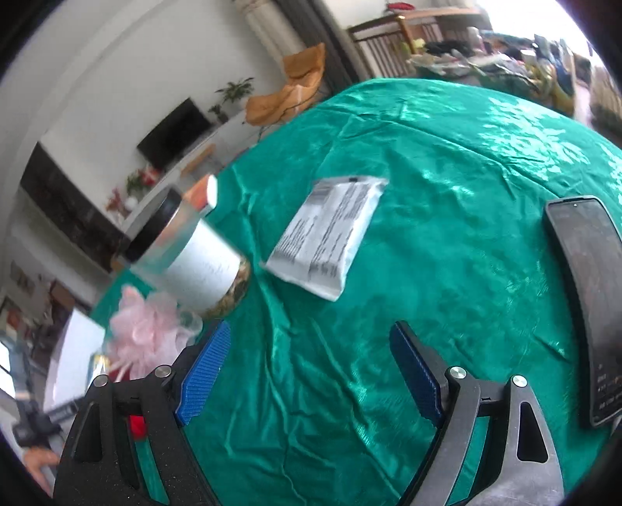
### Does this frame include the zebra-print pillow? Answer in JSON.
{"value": false}

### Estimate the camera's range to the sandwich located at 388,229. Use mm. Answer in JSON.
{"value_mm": null}

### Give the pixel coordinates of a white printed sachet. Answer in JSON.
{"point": [331, 234]}

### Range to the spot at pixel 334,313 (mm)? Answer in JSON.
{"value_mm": 165}

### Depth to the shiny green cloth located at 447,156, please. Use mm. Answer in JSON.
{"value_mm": 196}

